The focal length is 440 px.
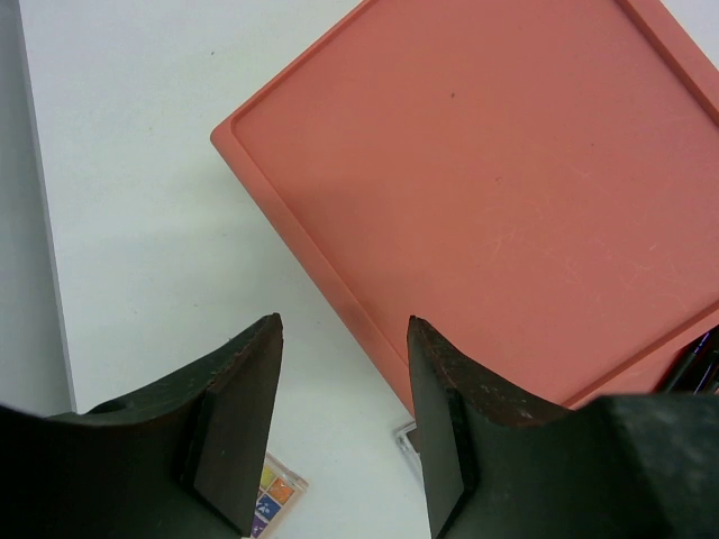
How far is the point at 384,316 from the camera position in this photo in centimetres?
20.1

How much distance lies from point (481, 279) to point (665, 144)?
0.304 ft

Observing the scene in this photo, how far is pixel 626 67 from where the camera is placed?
18.0 centimetres

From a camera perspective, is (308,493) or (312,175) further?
(308,493)

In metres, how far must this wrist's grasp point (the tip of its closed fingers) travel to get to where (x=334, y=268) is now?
0.06

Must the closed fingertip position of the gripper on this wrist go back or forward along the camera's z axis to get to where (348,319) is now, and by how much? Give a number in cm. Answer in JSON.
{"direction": "forward", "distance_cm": 5.4}

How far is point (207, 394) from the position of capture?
0.08 m

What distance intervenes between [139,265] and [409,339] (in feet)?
1.03

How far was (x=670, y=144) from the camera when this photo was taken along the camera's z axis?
17.9cm

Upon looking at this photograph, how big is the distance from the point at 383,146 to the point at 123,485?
16.7 centimetres

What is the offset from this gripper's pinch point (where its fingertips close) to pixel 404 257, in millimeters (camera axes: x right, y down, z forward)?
(25, -24, 48)

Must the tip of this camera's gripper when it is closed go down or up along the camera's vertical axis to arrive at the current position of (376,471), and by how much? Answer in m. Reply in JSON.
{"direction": "down", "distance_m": 0.143}

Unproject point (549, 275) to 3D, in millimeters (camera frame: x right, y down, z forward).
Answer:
(80, 2, 189)

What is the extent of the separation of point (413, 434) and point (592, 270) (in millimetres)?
211

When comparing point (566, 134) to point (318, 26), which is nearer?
point (566, 134)

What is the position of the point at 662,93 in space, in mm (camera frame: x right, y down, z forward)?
(122, -72, 179)

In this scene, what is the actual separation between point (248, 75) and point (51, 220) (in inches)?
8.62

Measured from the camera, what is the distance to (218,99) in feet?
1.18

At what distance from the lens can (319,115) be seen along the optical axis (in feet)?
0.65

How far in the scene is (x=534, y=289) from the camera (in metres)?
0.19

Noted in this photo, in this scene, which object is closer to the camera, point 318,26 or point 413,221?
point 413,221

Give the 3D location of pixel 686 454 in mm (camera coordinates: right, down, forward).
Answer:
(23, 13, 31)

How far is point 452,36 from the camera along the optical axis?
0.617 feet

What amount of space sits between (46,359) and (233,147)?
347 mm

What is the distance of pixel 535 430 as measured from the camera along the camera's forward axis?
0.141ft
